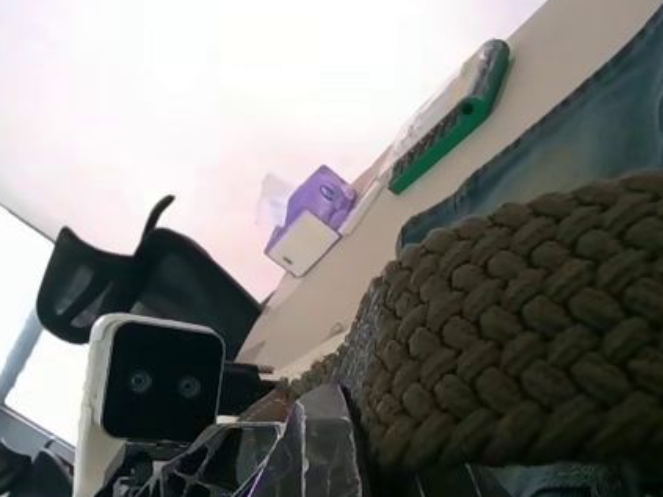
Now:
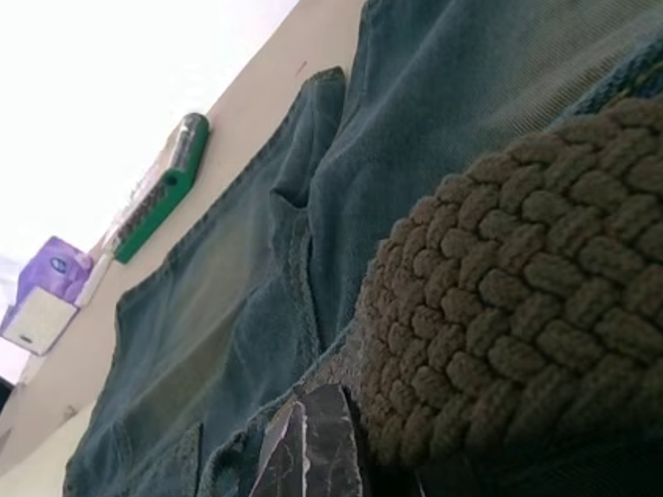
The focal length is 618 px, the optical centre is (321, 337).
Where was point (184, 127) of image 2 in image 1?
[482, 55]
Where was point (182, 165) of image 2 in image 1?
[480, 93]
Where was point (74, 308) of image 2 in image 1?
[337, 235]
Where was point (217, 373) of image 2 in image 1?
hidden
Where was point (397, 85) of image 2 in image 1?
out of view
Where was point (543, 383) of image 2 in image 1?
on the gripper
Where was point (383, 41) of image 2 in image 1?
out of view
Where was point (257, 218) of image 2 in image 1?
[601, 139]
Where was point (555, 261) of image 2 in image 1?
on the gripper
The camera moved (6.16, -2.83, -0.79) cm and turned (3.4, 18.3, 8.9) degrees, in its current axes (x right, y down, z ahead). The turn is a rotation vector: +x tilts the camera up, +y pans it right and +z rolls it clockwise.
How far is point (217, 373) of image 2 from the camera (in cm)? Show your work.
Match in image 1: hidden, so can't triangulate
Depth: about 29.5 cm
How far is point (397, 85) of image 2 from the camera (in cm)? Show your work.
Match in image 1: out of view, so can't triangulate
Depth: about 26.5 cm
